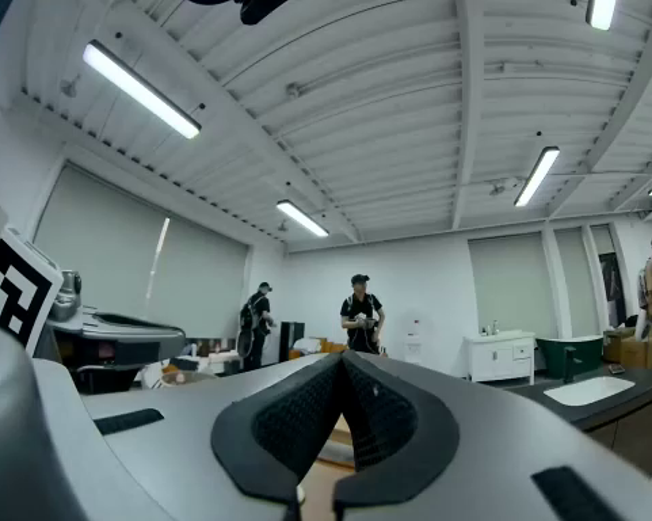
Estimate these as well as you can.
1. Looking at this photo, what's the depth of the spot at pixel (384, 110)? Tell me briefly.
1.49 m or so.
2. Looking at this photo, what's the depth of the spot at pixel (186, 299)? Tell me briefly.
3.04 m or so.
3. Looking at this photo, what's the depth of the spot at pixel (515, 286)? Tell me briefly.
2.66 m or so.
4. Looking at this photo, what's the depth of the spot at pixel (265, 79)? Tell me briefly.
1.29 m or so.
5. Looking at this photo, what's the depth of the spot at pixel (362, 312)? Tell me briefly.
2.32 m or so.
